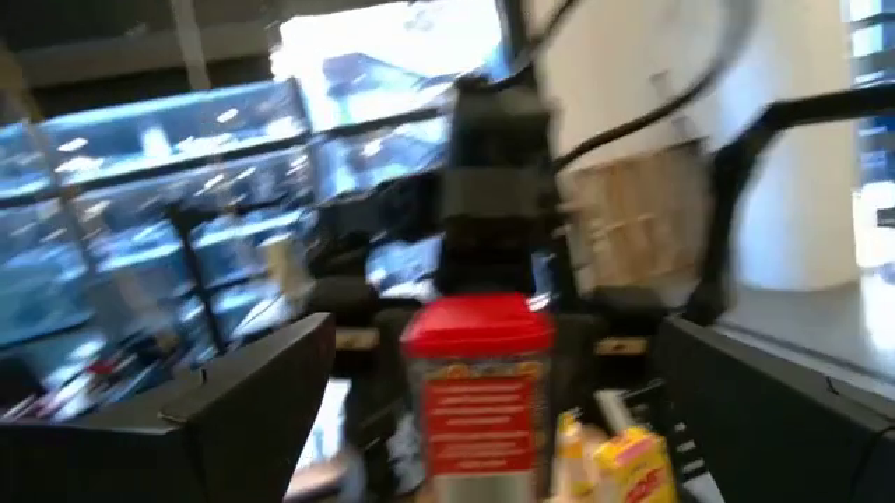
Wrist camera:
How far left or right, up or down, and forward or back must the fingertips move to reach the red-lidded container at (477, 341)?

Left: 0.2 cm, down: 1.8 cm, forward: 2.7 cm.

